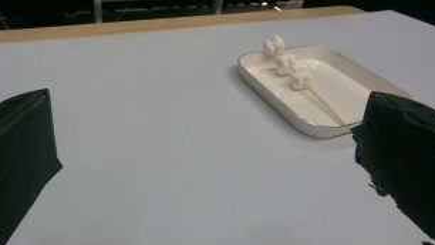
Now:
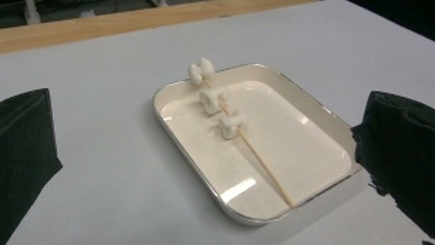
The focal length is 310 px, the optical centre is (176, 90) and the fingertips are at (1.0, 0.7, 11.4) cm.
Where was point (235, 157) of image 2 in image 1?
[303, 102]
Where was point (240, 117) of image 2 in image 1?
[306, 73]
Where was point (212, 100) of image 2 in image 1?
[283, 62]
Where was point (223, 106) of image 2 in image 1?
[292, 68]
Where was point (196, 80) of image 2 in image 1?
[270, 51]
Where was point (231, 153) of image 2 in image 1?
[299, 99]
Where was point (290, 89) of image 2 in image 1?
[346, 64]
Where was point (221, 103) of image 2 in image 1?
[290, 66]
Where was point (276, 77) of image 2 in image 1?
[333, 56]
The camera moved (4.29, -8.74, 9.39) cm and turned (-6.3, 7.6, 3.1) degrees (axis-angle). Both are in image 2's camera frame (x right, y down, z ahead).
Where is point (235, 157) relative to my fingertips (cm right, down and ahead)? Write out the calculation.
Same point in image 1: (303, 102)
Lens distortion: small
Without the rotation = (303, 102) rotated by (6.3, -7.6, -3.1) degrees = (257, 63)
Parallax in y = 63 - 157 = -94 px
Pixels from centre = 63 - 90 = -27 px
Depth = (focal length · move down - pixels from centre · move ahead) / parallax = (310 · (-8.74) - (-27) · 9.39) / (-94) = (-2709.4 - (-253.53)) / (-94) = -2455.87 / (-94) = 26.1 cm
Right of the camera = (x - centre x) · depth / focal length = (235 - 176) · 26.1 / 310 = 5.0 cm
Down from the camera = (y - centre y) · depth / focal length = (157 - 90) · 26.1 / 310 = 5.6 cm
From the fingertips = (right, down, depth) - fingertips = (5.0, 5.6, 26.1) - (1.0, 0.7, 11.4) = (4.0, 4.9, 14.7) cm
Is that point where the fingertips would close? no
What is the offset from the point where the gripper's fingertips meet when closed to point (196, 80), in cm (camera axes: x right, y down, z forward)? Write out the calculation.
Same point in image 1: (270, 51)
Lens distortion: small
Without the rotation = (270, 51) rotated by (6.3, -7.6, -3.1) degrees = (225, 14)
Parallax in y = 14 - 80 = -66 px
Pixels from centre = 14 - 90 = -76 px
Depth = (focal length · move down - pixels from centre · move ahead) / parallax = (310 · (-8.74) - (-76) · 9.39) / (-66) = (-2709.4 - (-713.64)) / (-66) = -1995.76 / (-66) = 30.2 cm
Right of the camera = (x - centre x) · depth / focal length = (196 - 176) · 30.2 / 310 = 1.9 cm
Down from the camera = (y - centre y) · depth / focal length = (80 - 90) · 30.2 / 310 = -1.0 cm
From the fingertips = (right, down, depth) - fingertips = (1.9, -1.0, 30.2) - (1.0, 0.7, 11.4) = (0.9, -1.7, 18.8) cm
Is that point where the fingertips would close? no
